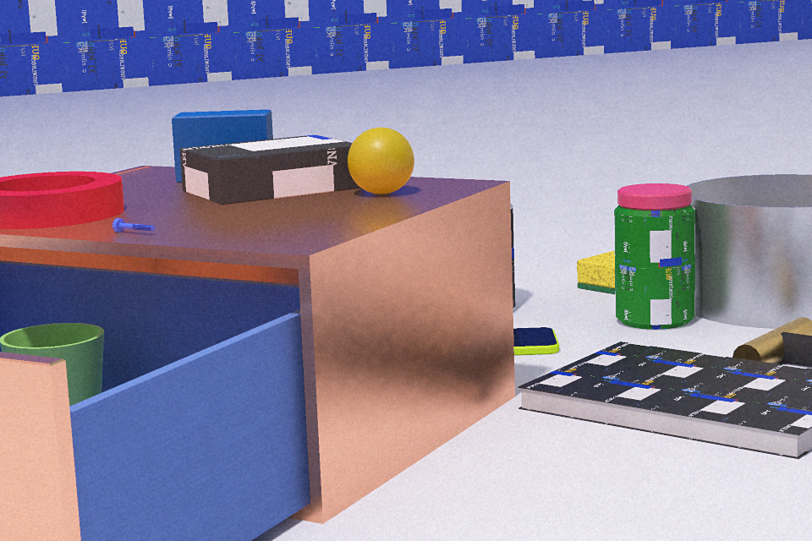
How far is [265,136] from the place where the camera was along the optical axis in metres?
1.30

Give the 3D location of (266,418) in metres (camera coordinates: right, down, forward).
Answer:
(-0.087, 0.093, 0.986)

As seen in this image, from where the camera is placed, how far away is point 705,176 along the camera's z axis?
2374 mm

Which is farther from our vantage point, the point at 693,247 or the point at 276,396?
the point at 693,247

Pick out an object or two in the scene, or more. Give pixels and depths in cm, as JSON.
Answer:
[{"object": "box", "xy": [266, 169], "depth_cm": 120.8}]

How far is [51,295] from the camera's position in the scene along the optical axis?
120.0cm

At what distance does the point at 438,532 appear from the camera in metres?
1.00

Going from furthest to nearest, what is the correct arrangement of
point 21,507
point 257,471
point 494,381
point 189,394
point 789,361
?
point 789,361, point 494,381, point 257,471, point 189,394, point 21,507

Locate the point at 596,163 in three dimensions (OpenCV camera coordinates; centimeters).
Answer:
(30.6, -17.2, 254.3)

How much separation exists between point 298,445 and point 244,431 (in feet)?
0.22

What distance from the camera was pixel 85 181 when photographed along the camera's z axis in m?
1.21

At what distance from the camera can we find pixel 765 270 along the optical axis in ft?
4.80

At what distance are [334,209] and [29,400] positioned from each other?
39.1 cm

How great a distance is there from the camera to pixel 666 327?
4.874ft

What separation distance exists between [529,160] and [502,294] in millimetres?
1375

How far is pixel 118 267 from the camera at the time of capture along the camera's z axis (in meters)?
1.39

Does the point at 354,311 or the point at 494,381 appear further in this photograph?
the point at 494,381

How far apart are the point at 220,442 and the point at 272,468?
0.06m
